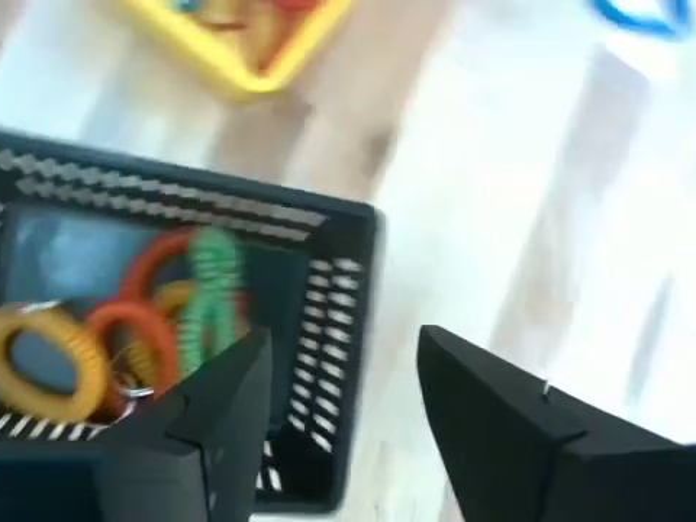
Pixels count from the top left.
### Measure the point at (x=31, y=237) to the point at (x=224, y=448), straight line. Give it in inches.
6.7

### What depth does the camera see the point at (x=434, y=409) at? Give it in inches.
3.8

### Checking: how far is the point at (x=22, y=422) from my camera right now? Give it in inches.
6.6

